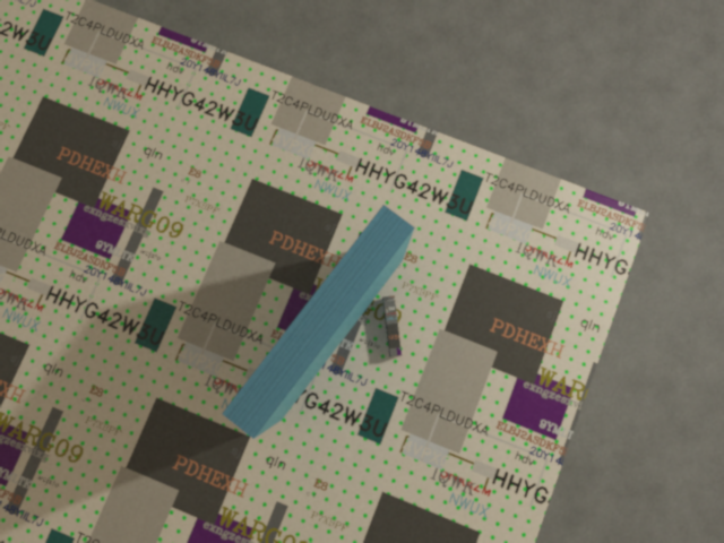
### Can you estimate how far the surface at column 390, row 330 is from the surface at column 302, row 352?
About 18.4 cm.

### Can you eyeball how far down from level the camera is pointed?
About 82 deg.

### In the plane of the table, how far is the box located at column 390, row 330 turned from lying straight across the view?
About 83 deg.

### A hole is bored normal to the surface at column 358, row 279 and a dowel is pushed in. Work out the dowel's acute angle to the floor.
About 90 deg.

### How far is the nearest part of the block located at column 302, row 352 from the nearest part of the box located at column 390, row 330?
About 0.7 cm.

